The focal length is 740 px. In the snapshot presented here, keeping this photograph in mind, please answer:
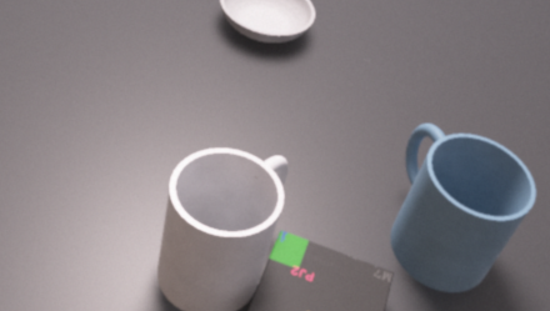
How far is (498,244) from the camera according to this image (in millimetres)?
507

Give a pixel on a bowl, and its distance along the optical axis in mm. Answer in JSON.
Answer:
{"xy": [266, 9], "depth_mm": 735}

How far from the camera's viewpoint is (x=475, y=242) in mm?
500

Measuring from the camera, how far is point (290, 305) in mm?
477

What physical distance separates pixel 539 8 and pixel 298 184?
0.445 metres

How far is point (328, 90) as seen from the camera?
674 millimetres

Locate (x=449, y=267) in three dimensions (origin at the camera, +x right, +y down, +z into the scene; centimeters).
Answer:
(12.4, 8.0, 52.3)

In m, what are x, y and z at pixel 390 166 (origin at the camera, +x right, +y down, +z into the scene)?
(0.098, 0.010, 0.622)

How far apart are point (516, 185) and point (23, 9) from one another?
0.449m

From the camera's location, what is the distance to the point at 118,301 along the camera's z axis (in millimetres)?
489

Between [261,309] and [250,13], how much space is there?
34.7cm

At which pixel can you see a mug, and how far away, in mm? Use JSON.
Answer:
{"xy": [220, 202], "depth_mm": 512}

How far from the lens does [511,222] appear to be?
0.490m

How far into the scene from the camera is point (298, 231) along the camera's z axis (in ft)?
1.823

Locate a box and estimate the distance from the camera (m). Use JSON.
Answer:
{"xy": [319, 306], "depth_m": 0.481}

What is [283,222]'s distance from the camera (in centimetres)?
55.9

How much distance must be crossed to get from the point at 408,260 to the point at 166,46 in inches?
11.51
